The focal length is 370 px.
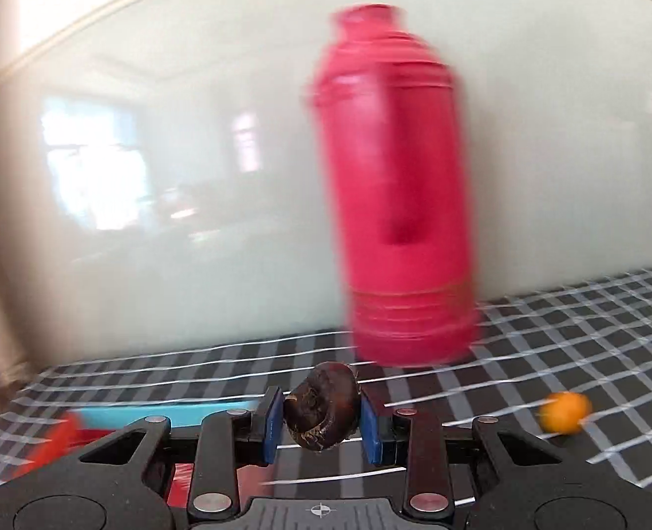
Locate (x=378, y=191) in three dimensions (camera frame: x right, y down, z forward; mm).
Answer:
(42, -59, 289)

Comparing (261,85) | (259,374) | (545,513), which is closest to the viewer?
(545,513)

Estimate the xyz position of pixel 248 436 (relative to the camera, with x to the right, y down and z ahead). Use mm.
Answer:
(-21, 47, 92)

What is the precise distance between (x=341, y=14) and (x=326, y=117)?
0.12 meters

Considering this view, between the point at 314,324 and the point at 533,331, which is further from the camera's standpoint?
the point at 314,324

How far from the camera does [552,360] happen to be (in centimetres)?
29.2

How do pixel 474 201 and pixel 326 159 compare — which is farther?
pixel 474 201

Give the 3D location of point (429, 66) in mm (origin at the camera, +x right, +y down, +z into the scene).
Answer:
(88, -173, 276)

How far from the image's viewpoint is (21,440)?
10.66 inches

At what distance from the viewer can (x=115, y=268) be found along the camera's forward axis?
46.1 cm

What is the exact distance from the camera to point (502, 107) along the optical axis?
1.346ft

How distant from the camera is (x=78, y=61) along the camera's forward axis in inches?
15.55

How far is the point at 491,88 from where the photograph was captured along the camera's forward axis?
0.41m

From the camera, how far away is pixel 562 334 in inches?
12.93

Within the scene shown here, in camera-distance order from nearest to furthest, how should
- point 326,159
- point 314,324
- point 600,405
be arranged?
1. point 600,405
2. point 326,159
3. point 314,324

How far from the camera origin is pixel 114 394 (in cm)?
36.4

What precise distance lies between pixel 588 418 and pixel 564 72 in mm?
456

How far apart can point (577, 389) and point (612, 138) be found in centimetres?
40.7

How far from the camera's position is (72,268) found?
1.513 feet

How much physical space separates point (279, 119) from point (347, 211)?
0.575ft

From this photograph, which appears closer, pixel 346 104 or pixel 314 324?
pixel 346 104

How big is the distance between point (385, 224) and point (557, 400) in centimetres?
19.1

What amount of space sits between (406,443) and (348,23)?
13.75 inches
